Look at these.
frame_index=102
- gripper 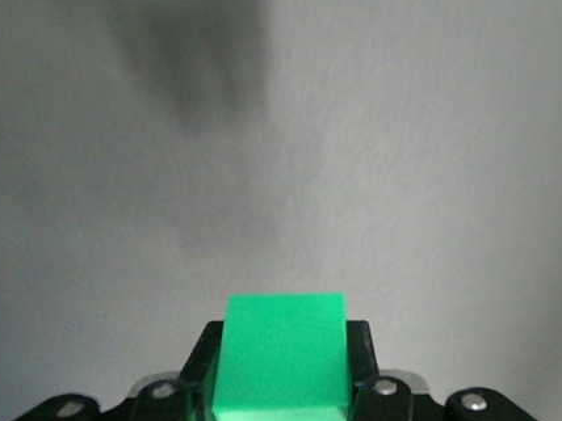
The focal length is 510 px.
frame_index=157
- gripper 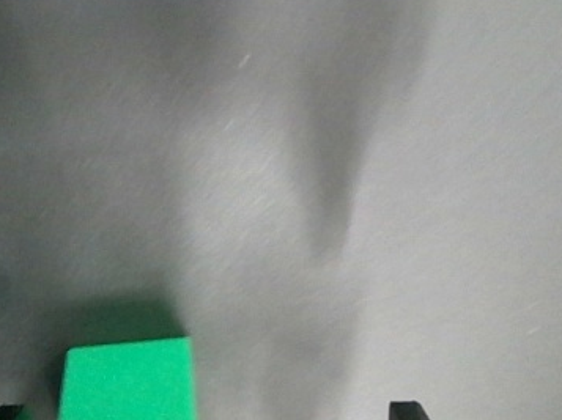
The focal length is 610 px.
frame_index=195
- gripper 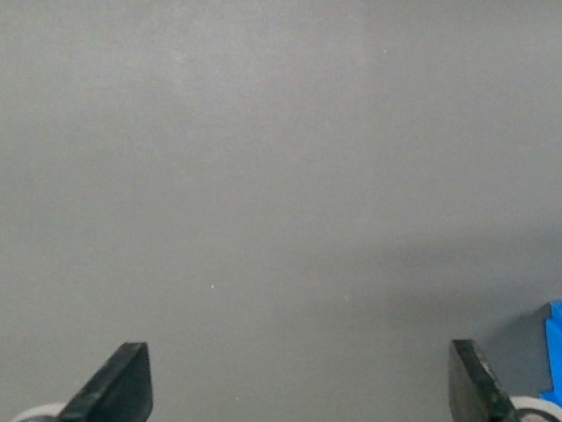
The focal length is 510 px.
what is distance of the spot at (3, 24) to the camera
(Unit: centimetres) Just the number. 59
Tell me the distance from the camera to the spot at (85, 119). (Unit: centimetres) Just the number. 60
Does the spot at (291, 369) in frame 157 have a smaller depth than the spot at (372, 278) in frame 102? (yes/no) yes
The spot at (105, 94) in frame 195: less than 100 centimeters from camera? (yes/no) yes
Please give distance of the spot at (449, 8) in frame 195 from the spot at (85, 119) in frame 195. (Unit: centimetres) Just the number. 43
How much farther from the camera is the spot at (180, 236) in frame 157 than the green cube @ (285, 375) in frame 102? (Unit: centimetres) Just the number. 2
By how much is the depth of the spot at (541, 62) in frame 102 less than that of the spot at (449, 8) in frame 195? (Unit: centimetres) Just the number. 35
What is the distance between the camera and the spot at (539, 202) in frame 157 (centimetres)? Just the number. 17
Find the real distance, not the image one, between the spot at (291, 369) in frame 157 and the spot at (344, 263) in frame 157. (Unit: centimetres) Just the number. 4
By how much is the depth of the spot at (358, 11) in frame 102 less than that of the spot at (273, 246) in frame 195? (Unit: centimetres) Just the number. 43
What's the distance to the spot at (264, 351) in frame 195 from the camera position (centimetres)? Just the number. 63
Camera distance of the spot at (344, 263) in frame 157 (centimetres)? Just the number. 17
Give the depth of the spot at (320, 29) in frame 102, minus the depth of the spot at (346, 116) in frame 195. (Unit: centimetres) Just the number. -39
